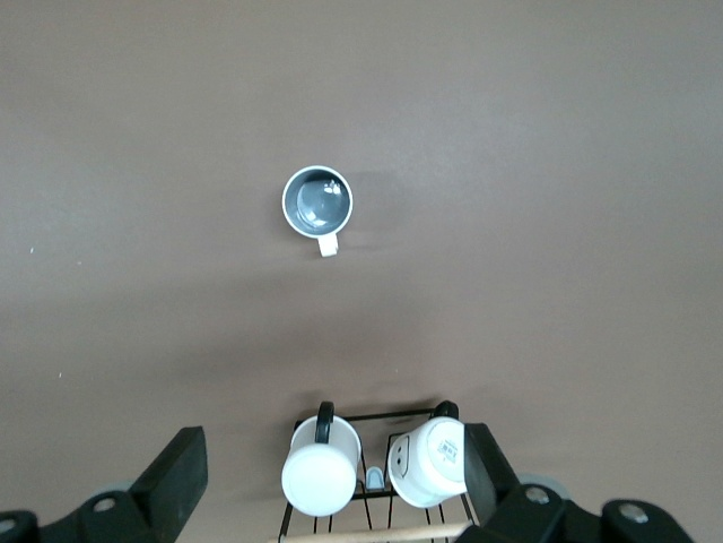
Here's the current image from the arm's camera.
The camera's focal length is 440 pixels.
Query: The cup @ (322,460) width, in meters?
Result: 0.079 meters
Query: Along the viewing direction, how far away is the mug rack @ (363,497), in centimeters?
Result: 58.3 centimeters
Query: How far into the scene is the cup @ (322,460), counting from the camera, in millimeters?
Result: 496 millimeters
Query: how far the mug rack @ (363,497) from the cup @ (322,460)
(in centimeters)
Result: 13.2 centimeters
